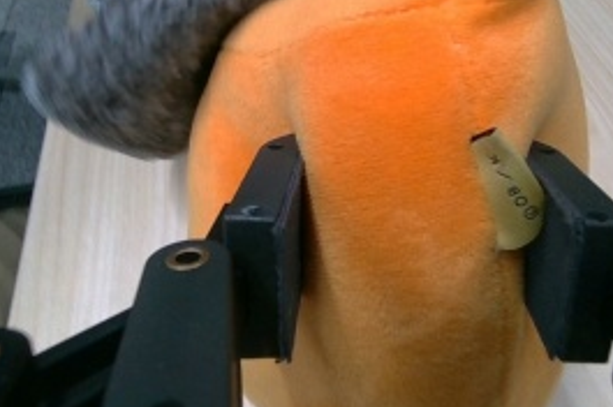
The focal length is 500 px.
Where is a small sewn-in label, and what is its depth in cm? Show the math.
Location: (514, 190)
Endpoints: (497, 130), (527, 245)
Span in pixels = √((527 - 497)² + (245 - 130)²) = 119 px
Real span ≈ 1.9 cm
Depth = focal length · real span / span in pixels = 500 · 1.9 / 119 = 8.0 cm
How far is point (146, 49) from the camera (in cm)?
12.0
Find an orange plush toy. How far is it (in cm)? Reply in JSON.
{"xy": [355, 28], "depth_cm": 9.6}
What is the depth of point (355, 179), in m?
0.079
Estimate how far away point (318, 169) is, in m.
0.081
